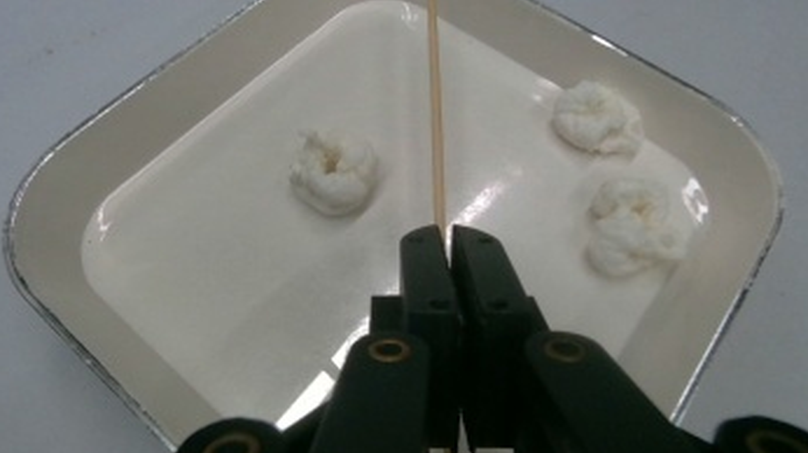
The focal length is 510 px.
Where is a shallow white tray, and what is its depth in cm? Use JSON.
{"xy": [204, 286], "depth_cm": 12.9}
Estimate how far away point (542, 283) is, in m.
0.13
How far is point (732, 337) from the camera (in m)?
0.13
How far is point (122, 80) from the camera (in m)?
0.16
